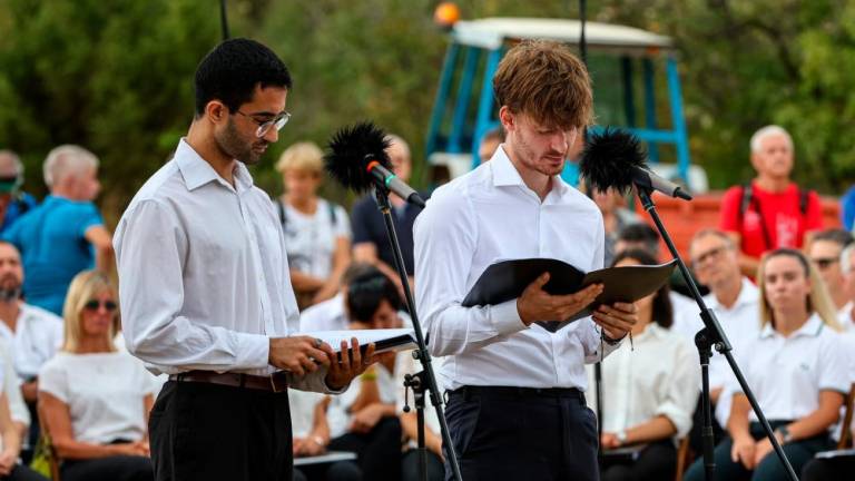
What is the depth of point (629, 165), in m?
9.055
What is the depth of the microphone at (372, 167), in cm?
879.7
